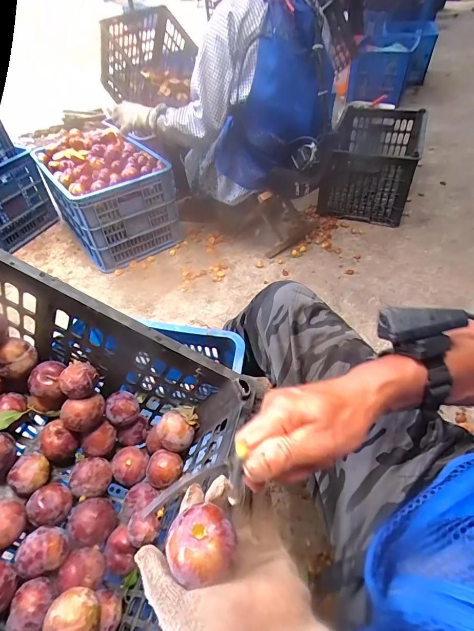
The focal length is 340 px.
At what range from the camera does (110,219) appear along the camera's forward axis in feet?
3.932

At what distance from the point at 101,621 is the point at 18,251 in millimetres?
1451

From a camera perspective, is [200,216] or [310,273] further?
[200,216]

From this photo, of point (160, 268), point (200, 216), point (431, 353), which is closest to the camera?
point (431, 353)

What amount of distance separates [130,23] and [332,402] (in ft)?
5.580

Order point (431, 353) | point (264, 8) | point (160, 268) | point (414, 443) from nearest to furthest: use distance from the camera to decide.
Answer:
point (431, 353)
point (414, 443)
point (264, 8)
point (160, 268)

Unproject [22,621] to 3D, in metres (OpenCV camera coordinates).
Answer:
(-0.253, 0.363, 0.407)

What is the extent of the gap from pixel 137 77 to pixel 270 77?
0.734m

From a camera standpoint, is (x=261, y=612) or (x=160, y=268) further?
(x=160, y=268)

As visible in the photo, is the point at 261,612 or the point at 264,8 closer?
the point at 261,612

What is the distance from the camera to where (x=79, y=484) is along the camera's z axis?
51.9 centimetres

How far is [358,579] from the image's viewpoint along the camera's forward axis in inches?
14.47

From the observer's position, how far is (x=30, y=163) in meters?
1.402

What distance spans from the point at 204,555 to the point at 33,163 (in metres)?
1.609

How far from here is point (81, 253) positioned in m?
1.417

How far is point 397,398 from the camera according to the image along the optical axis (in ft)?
0.969

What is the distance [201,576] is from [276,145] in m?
1.080

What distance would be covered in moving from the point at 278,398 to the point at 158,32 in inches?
67.25

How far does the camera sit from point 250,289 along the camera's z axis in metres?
1.229

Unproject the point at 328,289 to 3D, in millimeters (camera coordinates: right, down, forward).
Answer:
(314, -89, 1187)

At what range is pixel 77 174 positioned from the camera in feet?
3.792

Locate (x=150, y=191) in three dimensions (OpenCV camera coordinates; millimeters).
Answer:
(-312, -447, 1236)

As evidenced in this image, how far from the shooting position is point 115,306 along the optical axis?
1.190 metres
